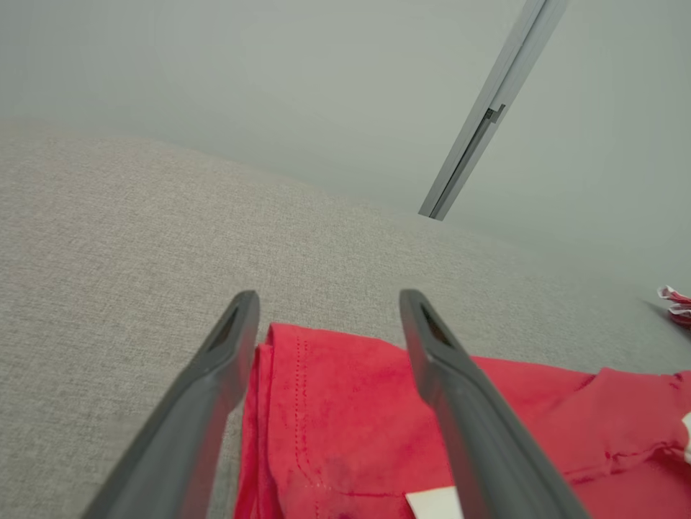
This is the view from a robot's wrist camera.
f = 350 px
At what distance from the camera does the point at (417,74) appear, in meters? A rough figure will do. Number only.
0.60

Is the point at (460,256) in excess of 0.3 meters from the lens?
Yep

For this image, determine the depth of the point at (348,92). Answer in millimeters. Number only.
608

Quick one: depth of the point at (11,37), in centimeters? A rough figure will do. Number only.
51

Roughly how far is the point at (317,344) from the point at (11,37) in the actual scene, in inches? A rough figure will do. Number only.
28

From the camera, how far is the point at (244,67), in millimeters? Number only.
572

